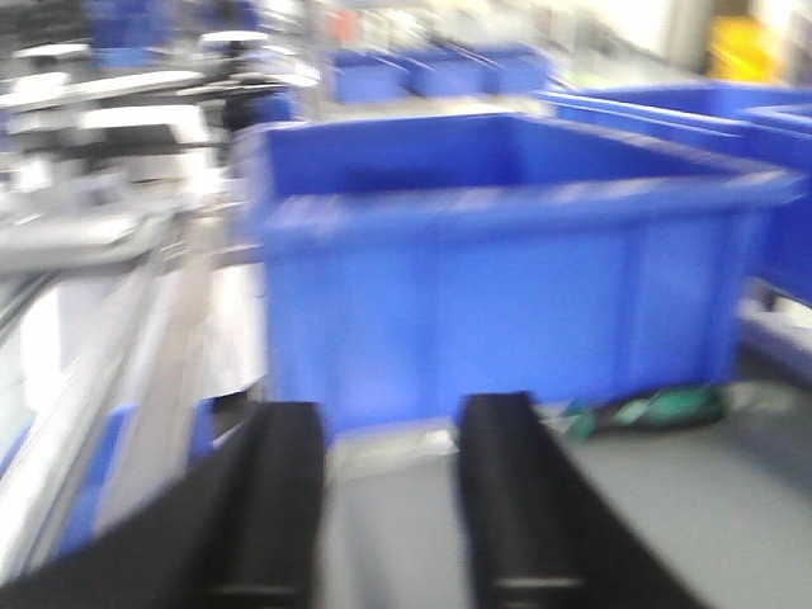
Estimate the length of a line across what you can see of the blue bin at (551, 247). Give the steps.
Physical size ≈ 31.3 cm
Edge pixels: (268, 283), (757, 222)
Size in the image = √((757 − 268)² + (283 − 222)²) = 493 px
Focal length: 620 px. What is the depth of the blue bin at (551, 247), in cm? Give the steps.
Distance = focal length × physical size ÷ size in the image = 620 × 31.3 ÷ 493 = 39.4 cm
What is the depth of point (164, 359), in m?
0.494
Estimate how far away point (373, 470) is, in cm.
37.6
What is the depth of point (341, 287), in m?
0.366
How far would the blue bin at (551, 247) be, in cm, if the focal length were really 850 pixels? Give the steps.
Distance = focal length × physical size ÷ size in the image = 850 × 31.3 ÷ 493 = 54.0 cm
